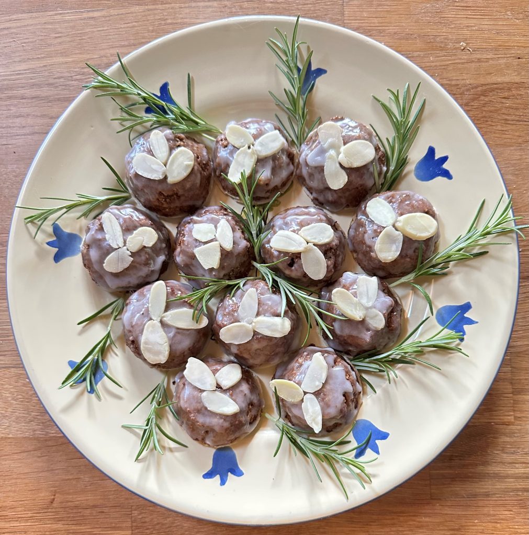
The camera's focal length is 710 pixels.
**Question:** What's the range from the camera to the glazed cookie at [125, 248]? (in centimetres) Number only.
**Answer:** 36.9

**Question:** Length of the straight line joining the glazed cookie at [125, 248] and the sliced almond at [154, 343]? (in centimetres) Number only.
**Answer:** 5.2

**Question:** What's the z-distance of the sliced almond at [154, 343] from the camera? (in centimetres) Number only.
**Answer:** 36.5

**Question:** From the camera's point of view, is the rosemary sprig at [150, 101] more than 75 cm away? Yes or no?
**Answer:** no

